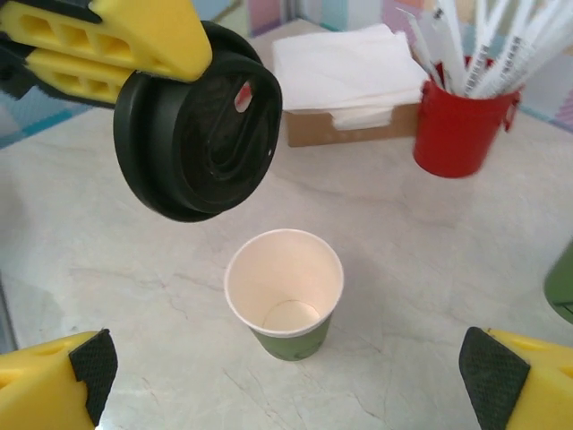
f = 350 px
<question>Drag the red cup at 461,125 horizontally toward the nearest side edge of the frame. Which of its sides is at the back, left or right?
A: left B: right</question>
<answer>A</answer>
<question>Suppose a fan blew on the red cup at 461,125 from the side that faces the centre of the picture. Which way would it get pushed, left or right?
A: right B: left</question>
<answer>A</answer>
